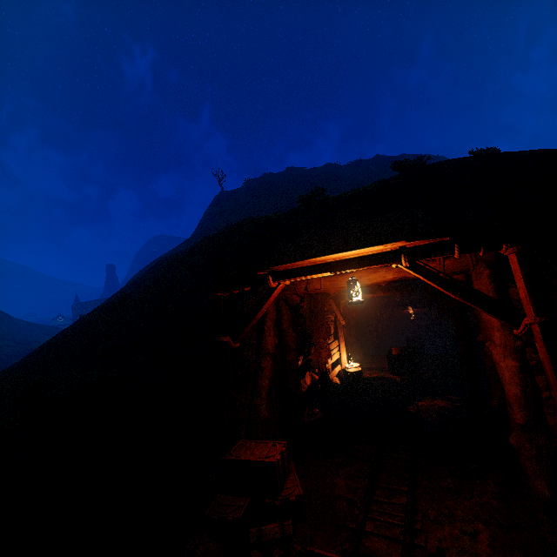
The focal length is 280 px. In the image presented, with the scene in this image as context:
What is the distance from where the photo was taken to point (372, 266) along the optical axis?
417cm

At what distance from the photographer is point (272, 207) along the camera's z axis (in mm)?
33375

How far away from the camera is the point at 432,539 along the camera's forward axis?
420 centimetres

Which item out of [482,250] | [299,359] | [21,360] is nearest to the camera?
[482,250]

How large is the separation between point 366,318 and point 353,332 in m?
4.27

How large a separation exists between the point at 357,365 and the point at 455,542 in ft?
22.9

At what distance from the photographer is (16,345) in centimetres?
4491

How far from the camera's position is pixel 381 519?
4.64m

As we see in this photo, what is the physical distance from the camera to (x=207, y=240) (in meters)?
14.0

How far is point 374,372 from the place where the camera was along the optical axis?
1340 centimetres

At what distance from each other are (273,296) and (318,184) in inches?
1305

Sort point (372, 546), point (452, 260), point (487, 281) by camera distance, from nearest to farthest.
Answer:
point (372, 546), point (487, 281), point (452, 260)

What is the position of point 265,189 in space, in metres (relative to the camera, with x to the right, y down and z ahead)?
(-1.70, -12.01, 37.50)

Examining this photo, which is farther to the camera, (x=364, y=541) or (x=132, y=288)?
(x=132, y=288)

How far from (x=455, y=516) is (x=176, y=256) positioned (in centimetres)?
1561

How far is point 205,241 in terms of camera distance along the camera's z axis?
14148 millimetres

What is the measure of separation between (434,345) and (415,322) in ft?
60.2

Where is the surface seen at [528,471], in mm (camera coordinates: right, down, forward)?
(3553, 2738, 3955)

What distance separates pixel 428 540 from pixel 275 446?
2.70 m

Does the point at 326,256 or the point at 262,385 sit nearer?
the point at 326,256

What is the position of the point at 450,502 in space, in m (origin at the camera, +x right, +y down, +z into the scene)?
(2.97, 3.87, 4.81)

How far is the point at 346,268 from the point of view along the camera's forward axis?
4.34m

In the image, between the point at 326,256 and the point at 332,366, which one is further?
the point at 332,366
